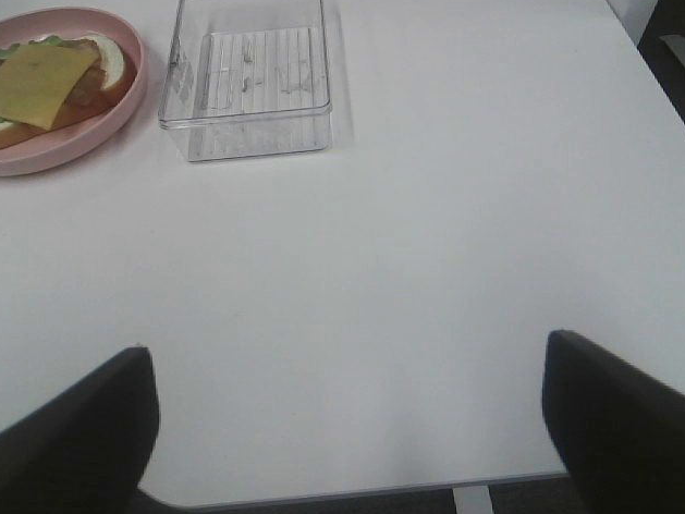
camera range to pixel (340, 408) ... 331 millimeters
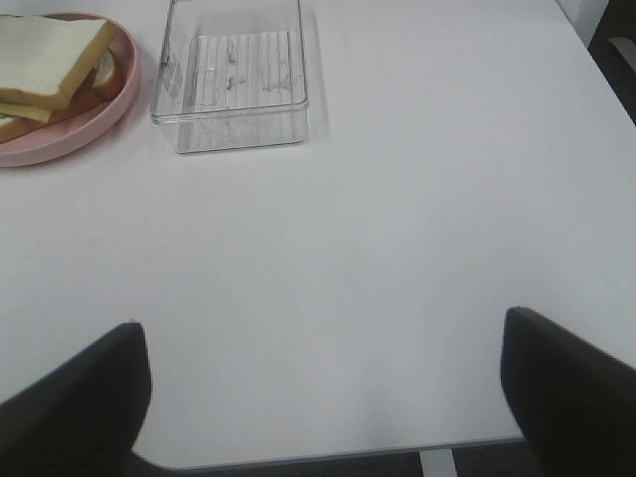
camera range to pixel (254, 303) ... 360 millimeters
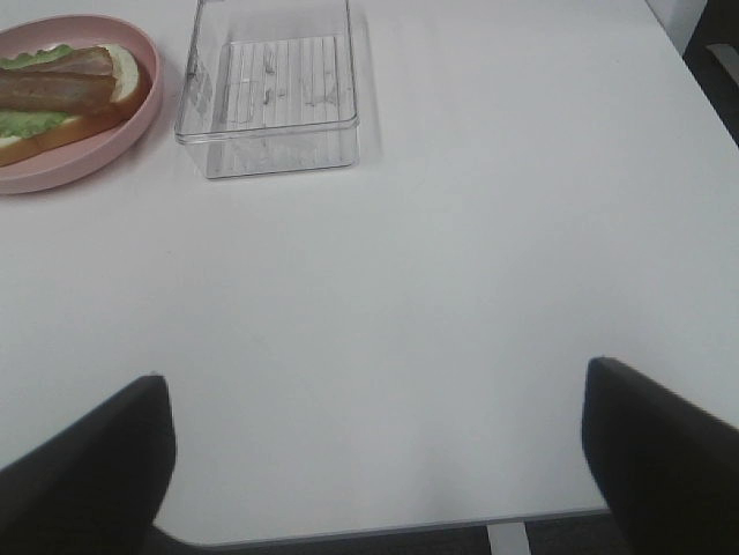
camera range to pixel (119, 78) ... 489 millimeters
